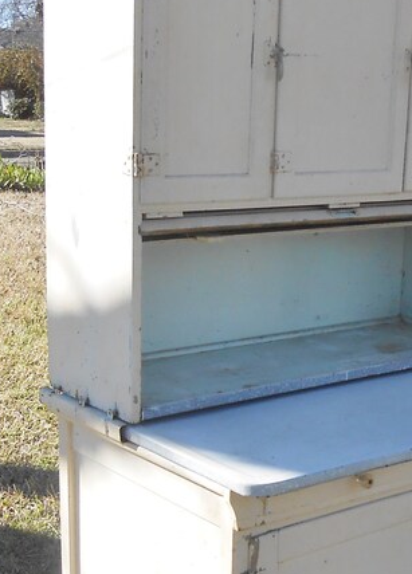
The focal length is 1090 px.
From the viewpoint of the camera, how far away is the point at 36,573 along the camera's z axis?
400 cm

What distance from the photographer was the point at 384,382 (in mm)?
3019

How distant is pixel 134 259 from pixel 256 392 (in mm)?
547

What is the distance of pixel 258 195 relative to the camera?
2670mm

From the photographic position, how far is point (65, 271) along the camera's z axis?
277cm

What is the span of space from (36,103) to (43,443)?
24808mm

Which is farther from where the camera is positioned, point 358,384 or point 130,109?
point 358,384

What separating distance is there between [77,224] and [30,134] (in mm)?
22570

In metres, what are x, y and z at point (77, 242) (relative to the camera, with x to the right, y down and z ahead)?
(-0.32, -0.11, 2.72)

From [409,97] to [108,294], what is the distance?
992mm

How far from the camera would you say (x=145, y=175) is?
246 cm

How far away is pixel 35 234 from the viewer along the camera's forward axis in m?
10.6

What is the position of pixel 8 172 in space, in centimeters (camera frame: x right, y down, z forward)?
(-248, -144, 1397)

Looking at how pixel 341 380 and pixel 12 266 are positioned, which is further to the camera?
pixel 12 266

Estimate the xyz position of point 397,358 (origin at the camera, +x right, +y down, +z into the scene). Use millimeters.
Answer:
(568, 212, 3194)

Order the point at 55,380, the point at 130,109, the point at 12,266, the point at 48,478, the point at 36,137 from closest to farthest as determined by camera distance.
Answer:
the point at 130,109
the point at 55,380
the point at 48,478
the point at 12,266
the point at 36,137

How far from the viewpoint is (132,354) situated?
2.56 meters

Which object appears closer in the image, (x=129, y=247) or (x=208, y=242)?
(x=129, y=247)

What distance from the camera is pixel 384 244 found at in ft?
11.9

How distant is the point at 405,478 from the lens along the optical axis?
261 centimetres

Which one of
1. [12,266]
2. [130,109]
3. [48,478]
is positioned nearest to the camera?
[130,109]

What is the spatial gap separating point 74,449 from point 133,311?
51 cm

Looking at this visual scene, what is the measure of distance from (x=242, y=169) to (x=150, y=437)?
2.22ft
